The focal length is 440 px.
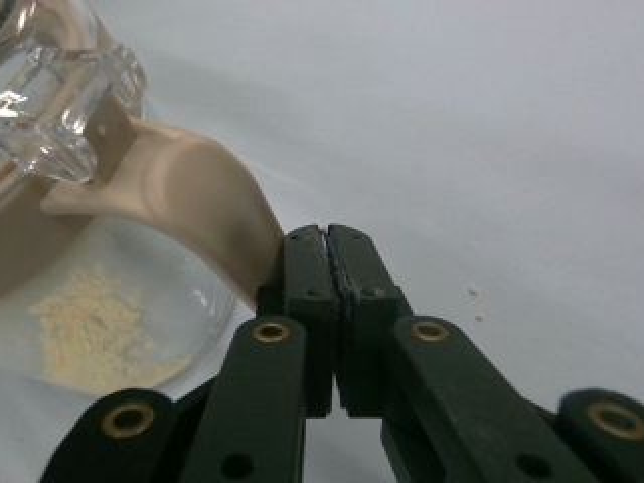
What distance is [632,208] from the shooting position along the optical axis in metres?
0.147

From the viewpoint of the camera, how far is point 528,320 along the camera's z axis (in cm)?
13.4

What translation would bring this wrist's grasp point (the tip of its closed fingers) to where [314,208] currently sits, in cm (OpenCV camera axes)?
(-0.3, -1.9, 5.2)

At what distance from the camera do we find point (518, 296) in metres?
0.138

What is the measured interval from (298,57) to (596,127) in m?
0.128

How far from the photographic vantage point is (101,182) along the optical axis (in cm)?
6.5

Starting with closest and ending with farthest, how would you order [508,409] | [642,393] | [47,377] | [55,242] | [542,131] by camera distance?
[508,409] < [55,242] < [642,393] < [47,377] < [542,131]

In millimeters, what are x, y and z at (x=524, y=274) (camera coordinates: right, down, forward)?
(63, 10, 141)

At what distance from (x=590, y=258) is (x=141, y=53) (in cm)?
23.0

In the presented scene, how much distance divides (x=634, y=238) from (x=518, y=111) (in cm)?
6.2

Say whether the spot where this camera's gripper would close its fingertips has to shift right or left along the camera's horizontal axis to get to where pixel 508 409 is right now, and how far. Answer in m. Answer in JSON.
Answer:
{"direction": "right", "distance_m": 0.022}

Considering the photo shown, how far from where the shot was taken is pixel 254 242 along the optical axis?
0.080m

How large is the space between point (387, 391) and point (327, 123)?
134 mm

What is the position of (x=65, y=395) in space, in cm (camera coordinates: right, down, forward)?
(-8.7, 5.3, 14.2)

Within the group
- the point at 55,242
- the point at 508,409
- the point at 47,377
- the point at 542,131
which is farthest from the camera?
the point at 542,131

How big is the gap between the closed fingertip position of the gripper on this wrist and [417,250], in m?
0.050

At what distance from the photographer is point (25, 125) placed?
5.6 cm

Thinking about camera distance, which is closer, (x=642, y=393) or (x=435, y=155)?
(x=642, y=393)

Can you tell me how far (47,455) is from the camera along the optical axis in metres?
0.133

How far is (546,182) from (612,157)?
0.024m

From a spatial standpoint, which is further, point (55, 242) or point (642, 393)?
point (642, 393)

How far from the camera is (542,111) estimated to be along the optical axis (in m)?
0.172

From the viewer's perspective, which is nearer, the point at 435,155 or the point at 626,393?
the point at 626,393

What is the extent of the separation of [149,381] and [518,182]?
5.57 inches

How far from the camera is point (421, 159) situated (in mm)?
169

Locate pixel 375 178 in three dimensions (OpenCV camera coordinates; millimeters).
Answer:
(20, -24, 168)

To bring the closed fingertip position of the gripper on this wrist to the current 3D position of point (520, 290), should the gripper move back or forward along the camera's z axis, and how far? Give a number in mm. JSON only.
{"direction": "forward", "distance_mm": 26}
